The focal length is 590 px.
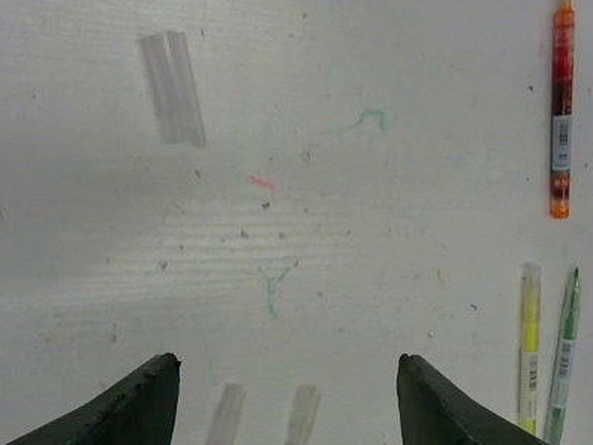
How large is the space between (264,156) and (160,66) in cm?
5.4

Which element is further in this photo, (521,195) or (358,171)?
(521,195)

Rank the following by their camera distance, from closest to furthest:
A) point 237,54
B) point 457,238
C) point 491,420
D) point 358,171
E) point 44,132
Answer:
point 491,420
point 44,132
point 237,54
point 358,171
point 457,238

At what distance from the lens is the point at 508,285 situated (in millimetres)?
330

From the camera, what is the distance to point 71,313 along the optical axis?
0.233m

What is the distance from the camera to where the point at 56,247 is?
22.7 cm

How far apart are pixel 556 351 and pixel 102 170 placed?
292 mm

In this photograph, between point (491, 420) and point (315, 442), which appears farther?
point (315, 442)

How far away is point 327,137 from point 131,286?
10.6 cm

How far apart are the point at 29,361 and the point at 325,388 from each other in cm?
13.7

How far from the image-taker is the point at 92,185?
22.8cm

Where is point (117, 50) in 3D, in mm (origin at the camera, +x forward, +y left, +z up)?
(223, 65, 63)

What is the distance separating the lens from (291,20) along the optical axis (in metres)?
0.248

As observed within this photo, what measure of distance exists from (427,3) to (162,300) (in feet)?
0.586

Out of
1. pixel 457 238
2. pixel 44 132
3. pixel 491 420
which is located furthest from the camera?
pixel 457 238

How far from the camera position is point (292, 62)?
0.826 ft

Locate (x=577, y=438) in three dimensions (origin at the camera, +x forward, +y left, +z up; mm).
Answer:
(388, -198, -152)

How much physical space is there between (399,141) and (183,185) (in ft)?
0.345

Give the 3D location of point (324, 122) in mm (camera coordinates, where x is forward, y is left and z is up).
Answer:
(263, -13, 44)

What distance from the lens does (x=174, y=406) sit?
0.144m

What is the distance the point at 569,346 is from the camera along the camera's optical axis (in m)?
0.361

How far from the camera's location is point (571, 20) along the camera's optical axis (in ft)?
0.988

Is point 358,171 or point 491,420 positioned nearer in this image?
point 491,420
